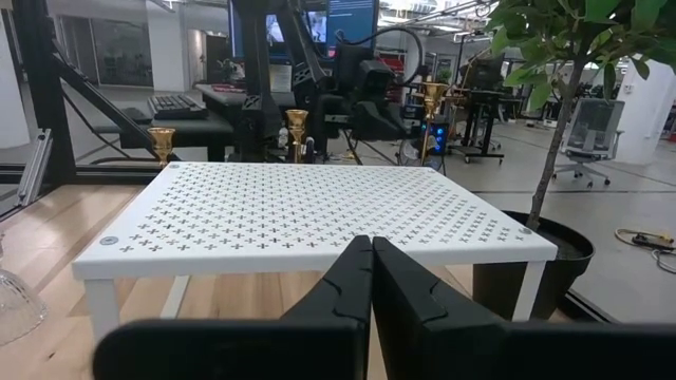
Operator: Depth of pixel (141, 71) from the viewer? Give it in m. Digits only.
Robot: 4.0
Operator: ok so pixel (450, 44) and pixel (569, 208), which one is further away from the camera in this shot
Robot: pixel (450, 44)
Operator: How far is pixel (645, 307) away from pixel (163, 230)? Give it in m. Digits only.
Robot: 2.6
Operator: how far away is pixel (645, 307) from the camera in this shot
Give it in m. Digits only.
Robot: 1.9
Operator: Please report the distance between the lens and pixel (652, 233). Give it in m. Digits only.
Robot: 2.8
Operator: I'd like the distance from the camera to pixel (163, 78). Give it in m. Digits only.
Robot: 4.0
Operator: Would you say pixel (163, 230) lies more than 0.5 m from where the camera is? Yes or no?
Robot: no
Operator: Measure how far pixel (141, 71) and pixel (450, 44) are from each other. Give it in m. Digits only.
Robot: 3.9
